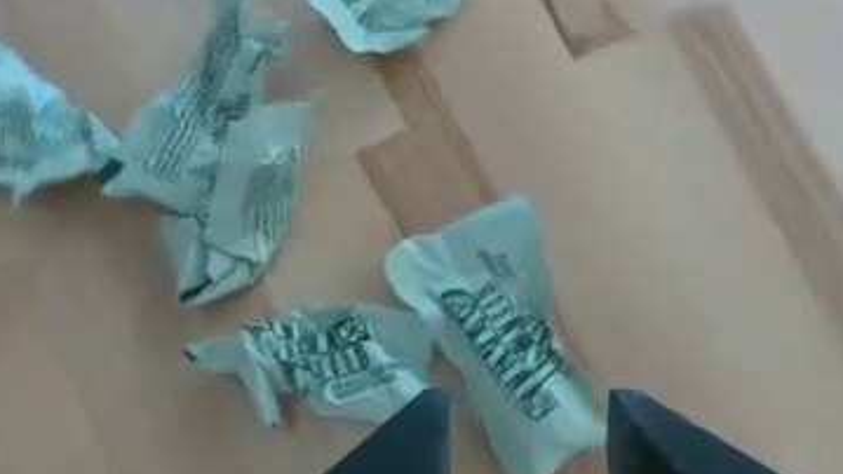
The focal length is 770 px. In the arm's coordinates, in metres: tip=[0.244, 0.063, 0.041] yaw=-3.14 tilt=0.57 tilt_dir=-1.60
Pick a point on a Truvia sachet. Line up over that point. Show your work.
Truvia sachet: pixel (470, 278)
Going straight down, the gripper lands at: (520, 441)
Gap right in the image ≈ -0.011 m
Gap up in the image ≈ 0.034 m
Image right, in the arm's axes = (cos(yaw), sin(yaw)) = (cos(-3.14), sin(-3.14)) = (-1.000, -0.002)
Image up, in the arm's axes = (-sin(yaw), cos(yaw)) = (0.002, -1.000)
Move = gap right * image right + gap up * image up = -0.011 * (-1.000, -0.002) + 0.034 * (0.002, -1.000) = (0.011, -0.034) m
Target = tip + move = (0.244, 0.063) + (0.011, -0.034) = (0.255, 0.029) m
Length of the move = sqrt(0.011^2 + (-0.034)^2) = 0.036 m
Lined up before the move (within 0.02 m)? 0.036 >= 0.02, so no
